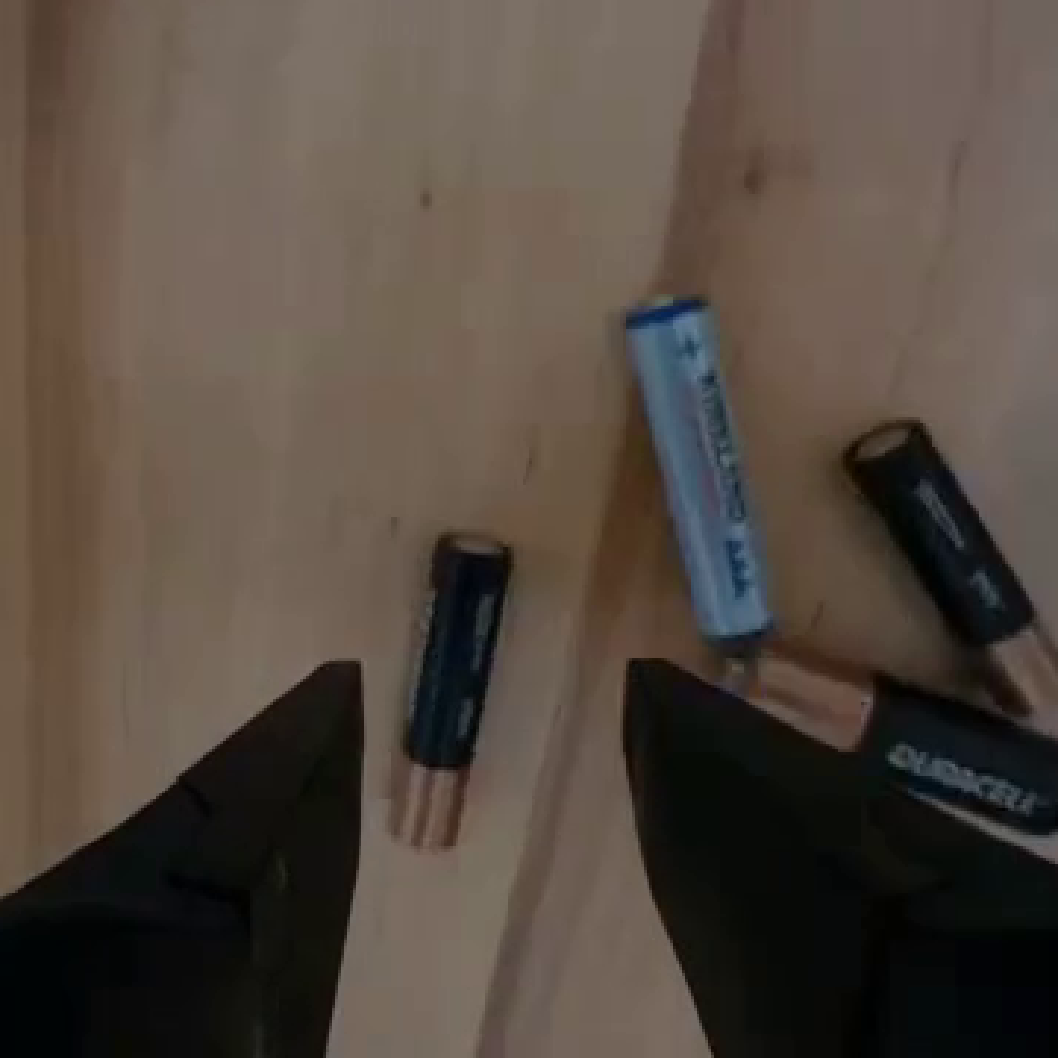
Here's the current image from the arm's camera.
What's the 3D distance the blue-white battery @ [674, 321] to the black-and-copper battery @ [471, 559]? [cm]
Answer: 3.8 centimeters.
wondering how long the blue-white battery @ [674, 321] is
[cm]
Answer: 4.5 centimeters.
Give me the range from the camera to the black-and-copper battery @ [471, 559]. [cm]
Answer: 12.2 centimeters.
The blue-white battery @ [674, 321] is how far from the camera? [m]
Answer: 0.111 meters.
